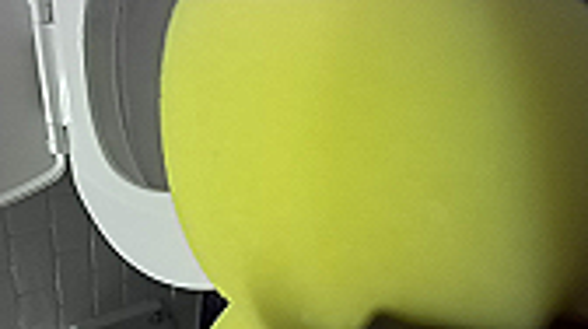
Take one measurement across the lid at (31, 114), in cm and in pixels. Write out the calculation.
Actual size ≈ 22.0 cm
Edge pixels: (31, 26), (31, 194)
Apparent size = 194 - 26 = 168 px
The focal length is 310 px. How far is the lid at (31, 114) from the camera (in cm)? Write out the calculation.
Depth = focal length · actual size / apparent size = 310 · 22.0 / 168 = 40.6 cm
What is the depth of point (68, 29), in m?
0.37
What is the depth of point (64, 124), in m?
0.41
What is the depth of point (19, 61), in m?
0.39
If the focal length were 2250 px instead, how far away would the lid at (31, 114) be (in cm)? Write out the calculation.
Depth = focal length · actual size / apparent size = 2250 · 22.0 / 168 = 294.6 cm
